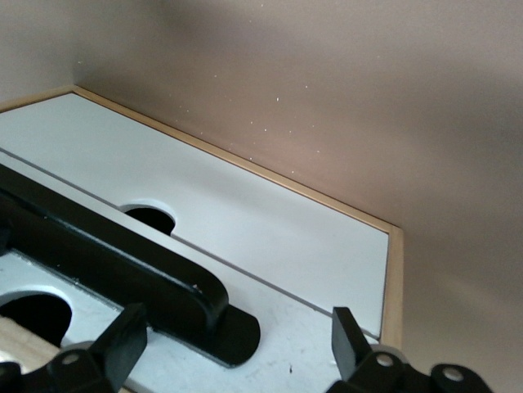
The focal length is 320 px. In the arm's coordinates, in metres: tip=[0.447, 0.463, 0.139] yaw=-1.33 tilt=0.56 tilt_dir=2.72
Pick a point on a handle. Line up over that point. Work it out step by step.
Handle: at (105, 255)
Going straight down, the gripper lands at: (242, 313)
Error right in the image ≈ -0.064 m
Error up in the image ≈ 0.034 m
Image right, in the arm's axes = (cos(yaw), sin(yaw)) = (cos(-1.33), sin(-1.33)) = (0.238, -0.971)
Image up, in the arm's axes = (-sin(yaw), cos(yaw)) = (0.971, 0.238)
Move = error right · image right + error up · image up = -0.064 · (0.238, -0.971) + 0.034 · (0.971, 0.238) = (0.018, 0.070) m
New position = tip + move = (0.447, 0.463) + (0.018, 0.070) = (0.465, 0.533) m
Distance to move = √(0.018² + 0.070²) = 0.072 m
Lined up before moving (within 0.02 m)? 0.072 ≥ 0.02, so no
